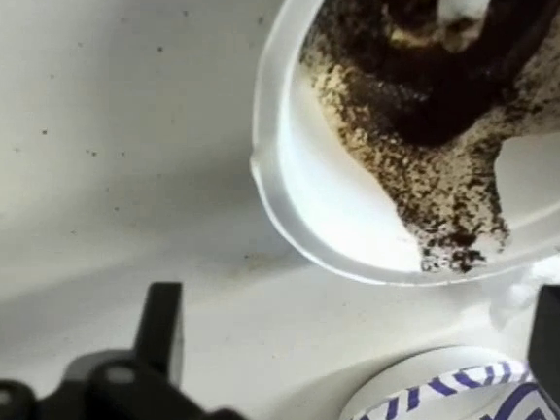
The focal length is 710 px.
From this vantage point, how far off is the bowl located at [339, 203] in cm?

21.9 cm

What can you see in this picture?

A white container with dark brown residue, part of a white round item with a purple pattern, something clear and shiny, and black gripper parts, all over a speckled white surface.

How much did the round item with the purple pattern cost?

Can't tell from the photo.

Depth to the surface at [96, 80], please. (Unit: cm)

21.2 cm

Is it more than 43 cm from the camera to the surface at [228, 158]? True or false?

false

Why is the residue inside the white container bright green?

It isn't green; the residue is dark brown.

